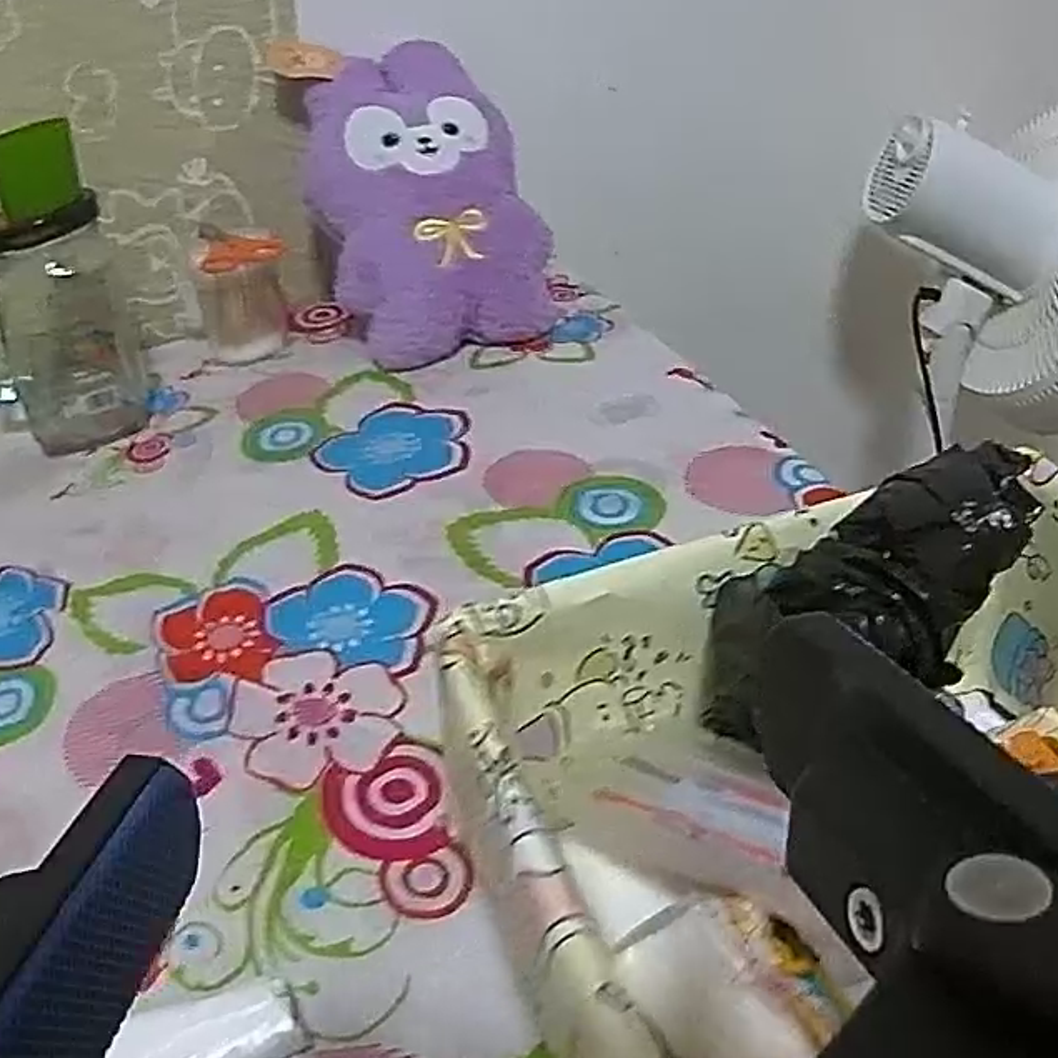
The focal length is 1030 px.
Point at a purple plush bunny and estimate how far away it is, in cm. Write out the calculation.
Pixel: (425, 234)
Edges: (321, 233), (516, 182)
Apparent size = sqrt((516 - 321)^2 + (233 - 182)^2) = 202 px
Actual size: about 12.7 cm
Distance from the camera = focal length * actual size / apparent size = 1030 * 12.7 / 202 = 64.8 cm
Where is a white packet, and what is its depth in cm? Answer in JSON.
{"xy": [210, 1045], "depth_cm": 23.5}
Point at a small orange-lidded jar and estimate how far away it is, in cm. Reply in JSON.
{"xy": [237, 300], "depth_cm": 62.0}
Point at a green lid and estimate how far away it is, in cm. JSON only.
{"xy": [34, 169], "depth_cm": 48.5}
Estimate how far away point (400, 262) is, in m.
0.596
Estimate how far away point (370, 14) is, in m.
0.646
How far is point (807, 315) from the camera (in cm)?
91.9
